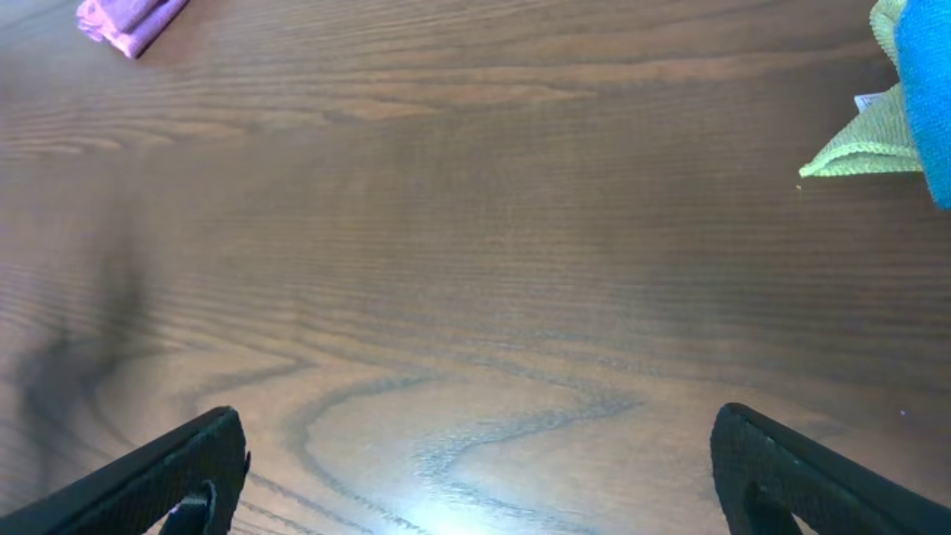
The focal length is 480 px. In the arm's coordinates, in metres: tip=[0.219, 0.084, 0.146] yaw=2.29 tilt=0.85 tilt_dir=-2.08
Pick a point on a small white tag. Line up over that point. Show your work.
Small white tag: pixel (864, 98)
Spot straight below the gripper: (588, 446)
Offset right in the picture ≈ 0.148 m
Offset up in the picture ≈ 0.163 m
Picture right, in the arm's axes = (cos(yaw), sin(yaw)) = (cos(2.29), sin(2.29)) = (-0.659, 0.752)
Picture up, in the arm's axes = (-sin(yaw), cos(yaw)) = (-0.752, -0.659)
Move = offset right · picture right + offset up · picture up = 0.148 · (-0.659, 0.752) + 0.163 · (-0.752, -0.659) = (-0.220, 0.004) m
New position = tip + move = (0.219, 0.084) + (-0.220, 0.004) = (-0.001, 0.088) m
Distance to move = √((-0.220)² + 0.004²) = 0.220 m
Lined up already (within 0.02 m)? 0.220 ≥ 0.02, so no
